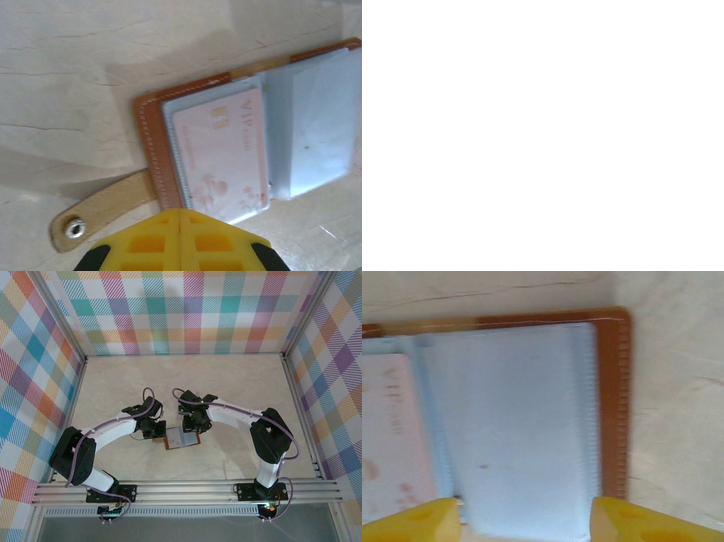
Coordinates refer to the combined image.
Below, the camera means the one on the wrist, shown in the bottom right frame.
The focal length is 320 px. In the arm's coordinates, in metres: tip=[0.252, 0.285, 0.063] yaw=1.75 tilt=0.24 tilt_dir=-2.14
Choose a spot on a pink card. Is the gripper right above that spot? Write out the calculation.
Pink card: at (368, 433)
Where the gripper would land: (540, 453)
Error right in the picture ≈ -0.079 m
Error up in the picture ≈ 0.001 m
Picture right, in the arm's axes = (cos(yaw), sin(yaw)) = (cos(1.75), sin(1.75)) = (-0.178, 0.984)
Picture up, in the arm's axes = (-sin(yaw), cos(yaw)) = (-0.984, -0.178)
Move = error right × picture right + error up × picture up = -0.079 × (-0.178, 0.984) + 0.001 × (-0.984, -0.178) = (0.013, -0.078) m
New position = tip + move = (0.252, 0.285) + (0.013, -0.078) = (0.265, 0.207) m
Length of the move = √(0.013² + (-0.078)²) = 0.079 m
Lined up (within 0.02 m)? 0.079 ≥ 0.02, so no
